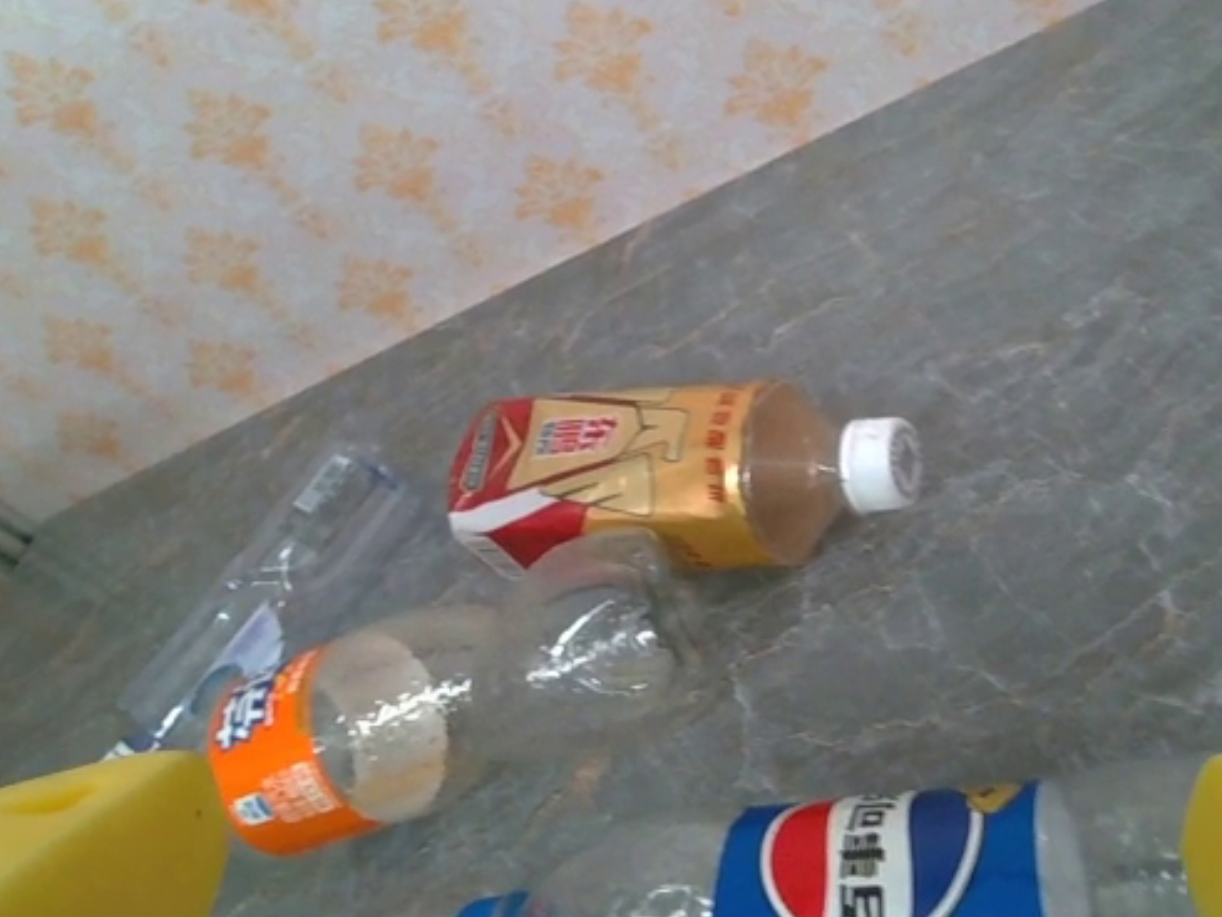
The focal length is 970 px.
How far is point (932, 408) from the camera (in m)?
0.367
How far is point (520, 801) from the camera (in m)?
0.345
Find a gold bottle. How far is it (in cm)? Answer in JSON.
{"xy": [642, 480], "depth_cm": 33.2}
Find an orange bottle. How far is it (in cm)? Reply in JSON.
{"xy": [306, 754], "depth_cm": 32.1}
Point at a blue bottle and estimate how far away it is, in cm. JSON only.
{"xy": [890, 878], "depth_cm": 20.9}
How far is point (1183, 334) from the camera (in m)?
0.332
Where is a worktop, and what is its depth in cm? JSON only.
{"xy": [1188, 344], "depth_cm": 32.9}
